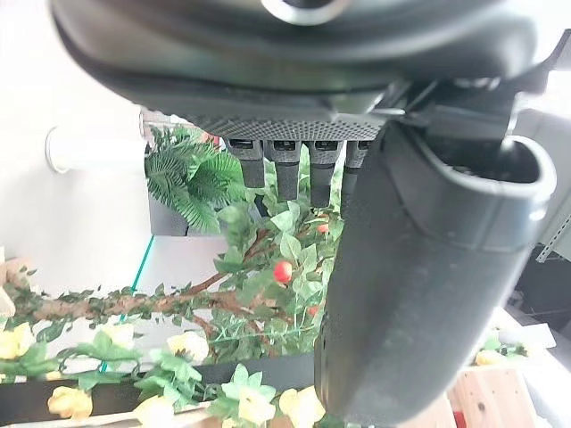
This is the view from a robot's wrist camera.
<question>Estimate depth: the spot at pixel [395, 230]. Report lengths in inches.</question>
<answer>Somewhere near 2.4 in.</answer>
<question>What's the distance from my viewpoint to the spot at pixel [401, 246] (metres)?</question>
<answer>I'd say 0.062 m.</answer>
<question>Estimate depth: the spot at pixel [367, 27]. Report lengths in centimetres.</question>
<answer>Estimated at 4.5 cm.</answer>
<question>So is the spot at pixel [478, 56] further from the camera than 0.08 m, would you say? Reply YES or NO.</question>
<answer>NO</answer>
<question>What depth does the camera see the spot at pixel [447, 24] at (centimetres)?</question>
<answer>The spot at pixel [447, 24] sits about 4.4 cm away.</answer>
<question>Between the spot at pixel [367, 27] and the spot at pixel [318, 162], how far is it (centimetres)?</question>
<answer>Approximately 9.4 cm.</answer>
